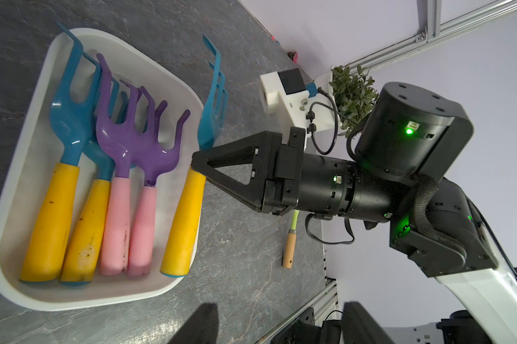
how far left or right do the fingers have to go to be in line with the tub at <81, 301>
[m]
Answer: 0.163 m left.
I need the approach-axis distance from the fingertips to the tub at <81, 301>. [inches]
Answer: Approx. 2.4 in.
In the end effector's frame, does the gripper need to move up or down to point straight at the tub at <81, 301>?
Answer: Down.
